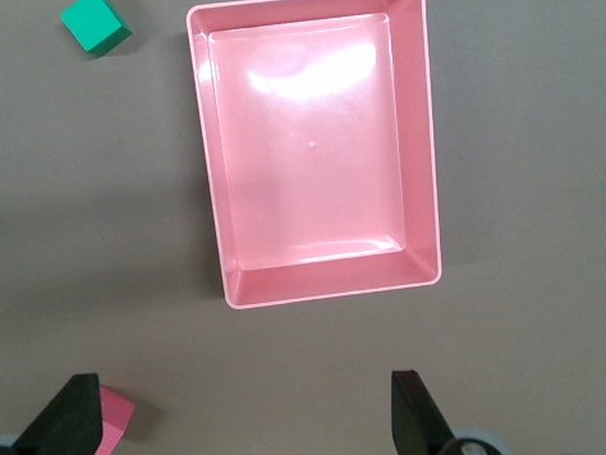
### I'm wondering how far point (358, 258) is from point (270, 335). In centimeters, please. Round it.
~16 centimeters

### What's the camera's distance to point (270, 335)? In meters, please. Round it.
Roughly 0.67 meters.

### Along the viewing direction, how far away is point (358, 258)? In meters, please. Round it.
Maybe 0.64 meters.

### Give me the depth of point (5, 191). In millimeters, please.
Around 592 millimeters.

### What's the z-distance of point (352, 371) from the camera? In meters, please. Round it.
Maybe 0.69 meters.

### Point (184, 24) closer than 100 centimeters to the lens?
yes

